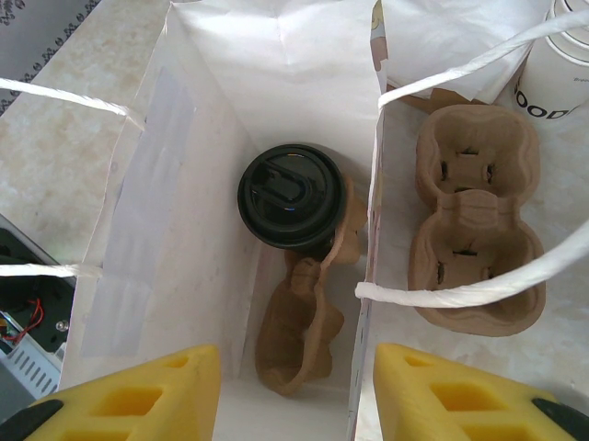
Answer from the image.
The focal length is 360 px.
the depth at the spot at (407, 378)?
72 millimetres
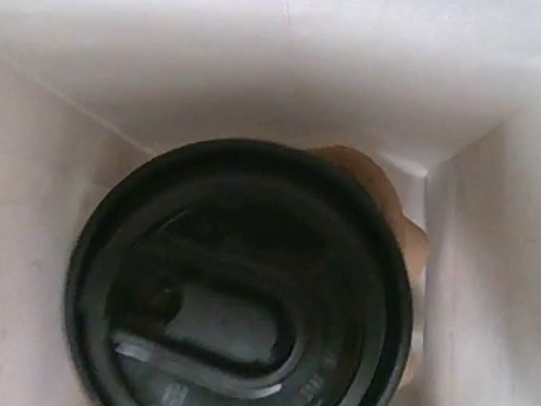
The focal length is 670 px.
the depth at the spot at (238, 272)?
153 millimetres
